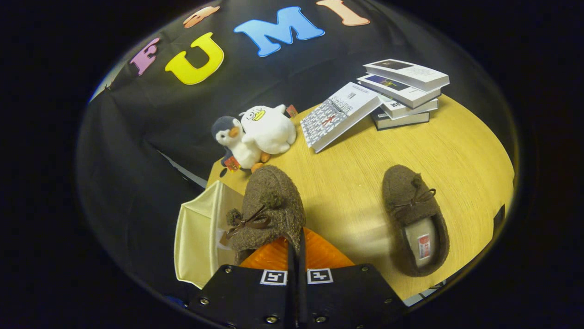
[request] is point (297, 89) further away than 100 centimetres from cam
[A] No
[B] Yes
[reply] [A] No
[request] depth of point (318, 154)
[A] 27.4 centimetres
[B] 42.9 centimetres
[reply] [B] 42.9 centimetres
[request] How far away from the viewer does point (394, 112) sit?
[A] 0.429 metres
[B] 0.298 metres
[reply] [B] 0.298 metres
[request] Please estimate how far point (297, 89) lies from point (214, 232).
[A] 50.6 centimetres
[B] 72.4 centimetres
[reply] [B] 72.4 centimetres
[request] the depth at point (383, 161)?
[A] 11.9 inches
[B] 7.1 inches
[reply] [A] 11.9 inches
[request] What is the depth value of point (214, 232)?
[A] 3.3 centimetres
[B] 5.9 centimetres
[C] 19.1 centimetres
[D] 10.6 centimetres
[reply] [C] 19.1 centimetres
